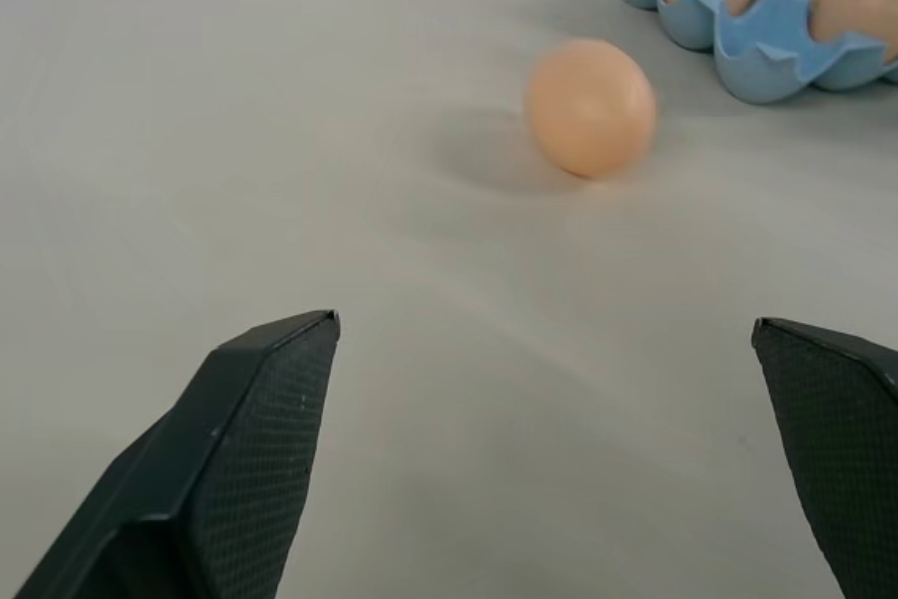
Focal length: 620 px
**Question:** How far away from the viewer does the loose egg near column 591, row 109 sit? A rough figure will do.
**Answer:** The loose egg near column 591, row 109 lies at roughly 19 centimetres from the camera.

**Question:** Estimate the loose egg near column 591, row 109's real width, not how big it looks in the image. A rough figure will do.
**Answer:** The real width of the loose egg near column 591, row 109 is roughly 4 centimetres.

